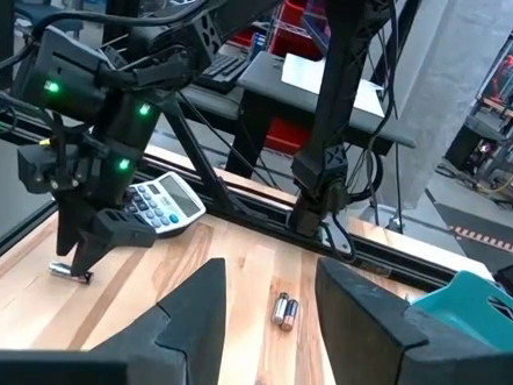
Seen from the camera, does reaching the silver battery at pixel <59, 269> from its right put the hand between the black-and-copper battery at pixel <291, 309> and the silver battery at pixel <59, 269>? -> Yes
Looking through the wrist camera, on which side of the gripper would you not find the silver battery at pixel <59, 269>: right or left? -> Right
